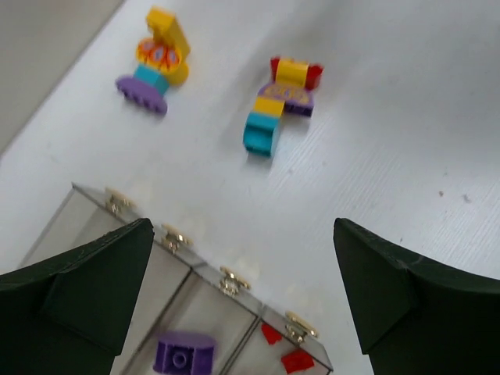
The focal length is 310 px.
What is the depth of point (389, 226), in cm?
34.7
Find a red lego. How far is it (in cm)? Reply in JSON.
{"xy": [295, 361], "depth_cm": 32.4}
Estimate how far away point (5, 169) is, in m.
0.406
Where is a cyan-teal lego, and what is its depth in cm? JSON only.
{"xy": [150, 76], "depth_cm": 37.2}
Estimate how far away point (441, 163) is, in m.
0.353
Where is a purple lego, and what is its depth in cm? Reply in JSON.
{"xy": [184, 353], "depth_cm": 30.5}
